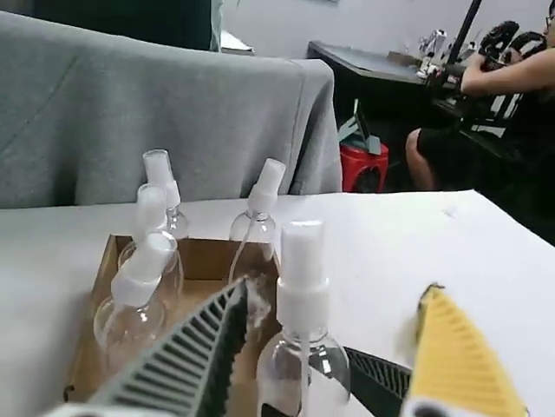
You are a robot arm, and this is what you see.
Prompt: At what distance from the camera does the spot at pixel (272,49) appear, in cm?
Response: 218.6 cm

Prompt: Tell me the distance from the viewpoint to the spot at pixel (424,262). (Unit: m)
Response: 0.511 m

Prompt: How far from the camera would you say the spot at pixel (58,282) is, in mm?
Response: 364 mm

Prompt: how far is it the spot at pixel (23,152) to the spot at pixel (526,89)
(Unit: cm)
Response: 176.1 cm

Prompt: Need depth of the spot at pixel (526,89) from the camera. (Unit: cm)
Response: 156.6 cm

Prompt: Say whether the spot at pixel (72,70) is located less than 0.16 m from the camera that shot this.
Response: Nope

